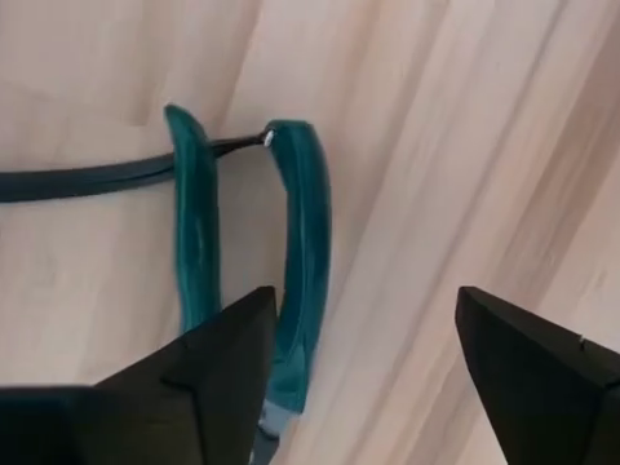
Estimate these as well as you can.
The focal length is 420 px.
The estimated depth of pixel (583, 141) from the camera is 153 mm.
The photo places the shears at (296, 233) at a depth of 127 mm.
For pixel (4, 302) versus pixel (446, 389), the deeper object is pixel (446, 389).
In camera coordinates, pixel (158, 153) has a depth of 130 mm.
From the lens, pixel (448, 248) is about 156 mm away.
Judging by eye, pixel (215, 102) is 129 mm from the camera.
